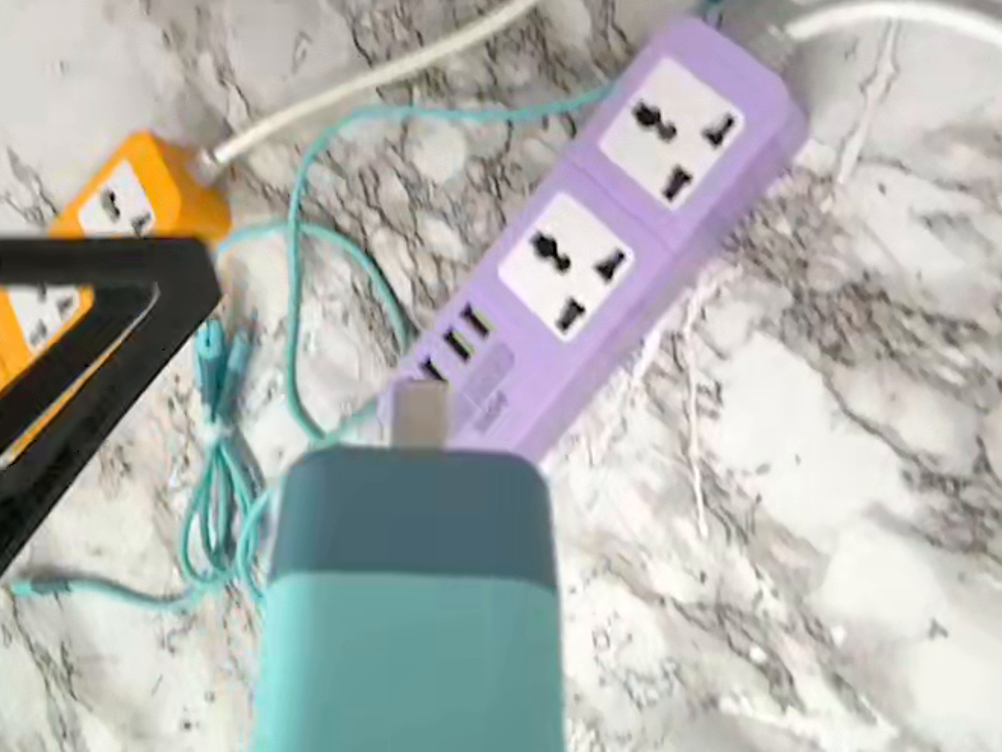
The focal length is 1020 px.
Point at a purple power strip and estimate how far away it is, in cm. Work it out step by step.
Pixel: (664, 176)
Edge pixels: (529, 200), (667, 307)
Apparent span = √((667 − 529)² + (307 − 200)²) = 175 px
Real span ≈ 5.4 cm
Depth = focal length × real span ÷ apparent span = 1020 × 5.4 ÷ 175 = 31.5 cm
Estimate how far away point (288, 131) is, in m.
0.430
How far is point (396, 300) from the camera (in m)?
0.389
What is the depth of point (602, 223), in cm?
32.0
